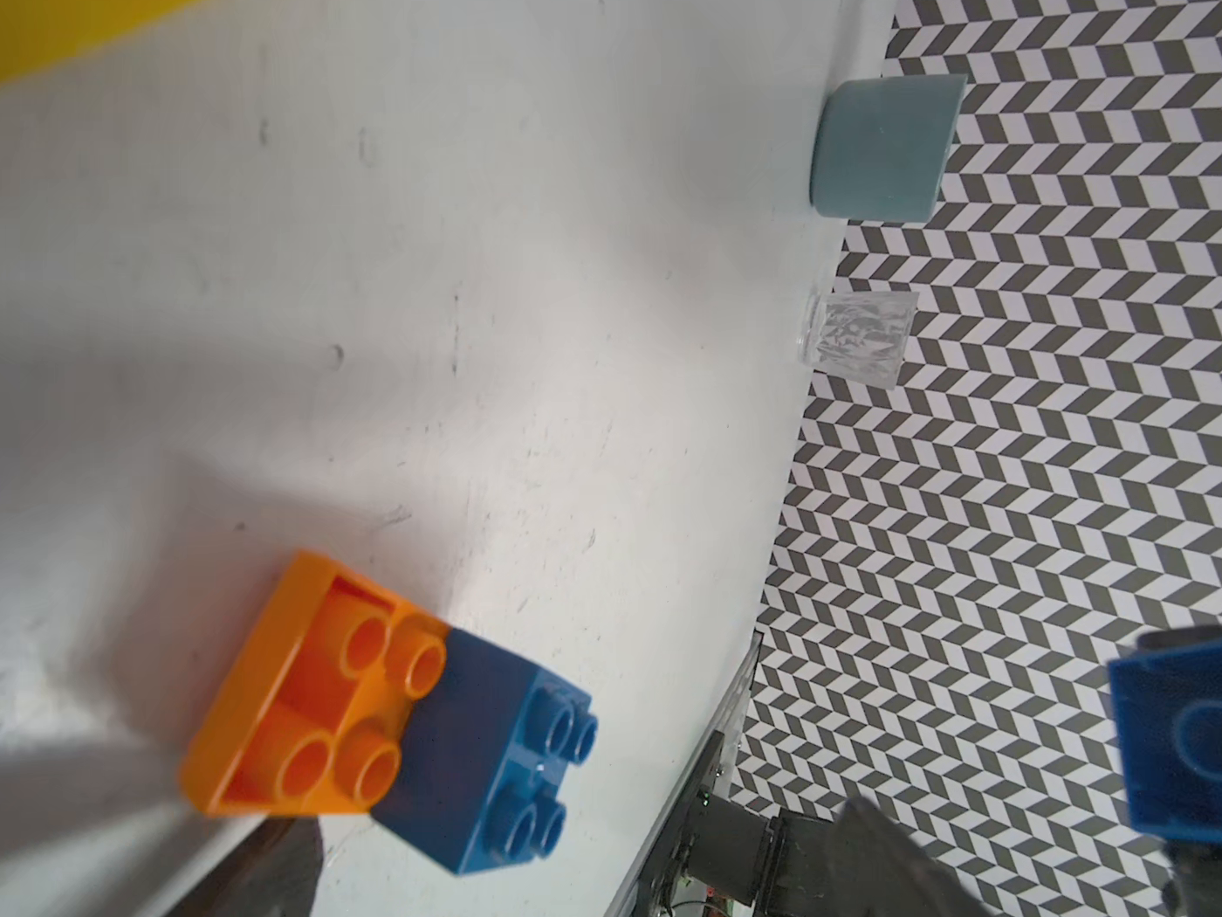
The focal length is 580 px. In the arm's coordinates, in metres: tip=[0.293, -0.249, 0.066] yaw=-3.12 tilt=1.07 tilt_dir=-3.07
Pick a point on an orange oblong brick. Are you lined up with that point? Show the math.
Orange oblong brick: pixel (294, 748)
Spot straight below the gripper: (469, 771)
Gap right in the picture ≈ -0.022 m
Gap up in the picture ≈ 0.018 m
Picture right, in the arm's axes = (cos(yaw), sin(yaw)) = (cos(-3.12), sin(-3.12)) = (-1.000, -0.022)
Picture up, in the arm's axes = (-sin(yaw), cos(yaw)) = (0.022, -1.000)
Move = gap right * picture right + gap up * picture up = -0.022 * (-1.000, -0.022) + 0.018 * (0.022, -1.000) = (0.022, -0.018) m
Target = tip + move = (0.293, -0.249) + (0.022, -0.018) = (0.315, -0.267) m
Length of the move = sqrt(0.022^2 + (-0.018)^2) = 0.028 m
Lined up (within 0.02 m)? 0.028 >= 0.02, so no
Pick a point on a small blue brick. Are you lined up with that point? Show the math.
Small blue brick: pixel (504, 727)
Spot straight below the gripper: (469, 771)
Gap right in the picture ≈ 0.007 m
Gap up in the picture ≈ 0.004 m
Picture right, in the arm's axes = (cos(yaw), sin(yaw)) = (cos(-3.12), sin(-3.12)) = (-1.000, -0.022)
Picture up, in the arm's axes = (-sin(yaw), cos(yaw)) = (0.022, -1.000)
Move = gap right * picture right + gap up * picture up = 0.007 * (-1.000, -0.022) + 0.004 * (0.022, -1.000) = (-0.007, -0.004) m
Target = tip + move = (0.293, -0.249) + (-0.007, -0.004) = (0.286, -0.253) m
Length of the move = sqrt((-0.007)^2 + (-0.004)^2) = 0.008 m
Lined up (within 0.02 m)? 0.008 < 0.02, so yes
